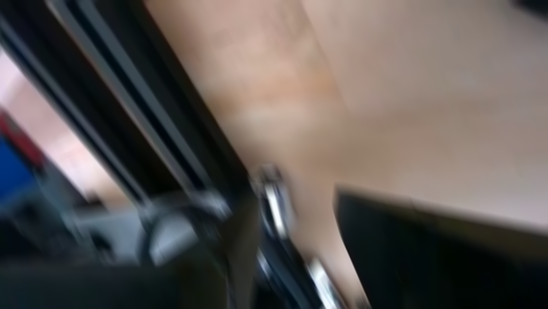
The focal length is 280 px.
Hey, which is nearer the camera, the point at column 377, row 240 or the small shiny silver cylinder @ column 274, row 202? the point at column 377, row 240
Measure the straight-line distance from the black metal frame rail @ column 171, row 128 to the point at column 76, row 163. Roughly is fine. approx. 15 centimeters
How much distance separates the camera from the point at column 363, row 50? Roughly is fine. approx. 8 centimeters
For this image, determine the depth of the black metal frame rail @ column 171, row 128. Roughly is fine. approx. 11 centimeters
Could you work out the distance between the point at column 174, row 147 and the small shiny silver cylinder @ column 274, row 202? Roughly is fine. approx. 5 centimeters
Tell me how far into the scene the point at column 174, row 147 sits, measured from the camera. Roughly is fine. approx. 12 centimeters
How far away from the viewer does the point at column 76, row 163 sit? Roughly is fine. approx. 21 centimeters
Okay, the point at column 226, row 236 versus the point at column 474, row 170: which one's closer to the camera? the point at column 226, row 236
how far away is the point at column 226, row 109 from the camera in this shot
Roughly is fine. approx. 12 centimeters
